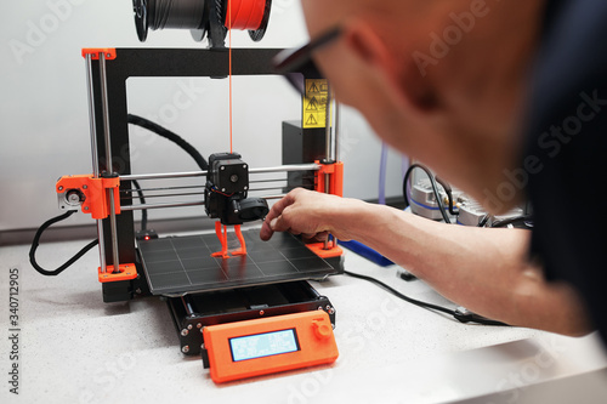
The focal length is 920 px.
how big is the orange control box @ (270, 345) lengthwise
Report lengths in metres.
0.159 metres.
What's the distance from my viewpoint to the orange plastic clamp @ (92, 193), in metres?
1.273 metres.
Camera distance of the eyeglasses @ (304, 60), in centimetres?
61.5 centimetres.
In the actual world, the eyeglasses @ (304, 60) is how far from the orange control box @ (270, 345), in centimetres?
61.4 centimetres.
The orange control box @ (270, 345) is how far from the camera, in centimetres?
116.2 centimetres.
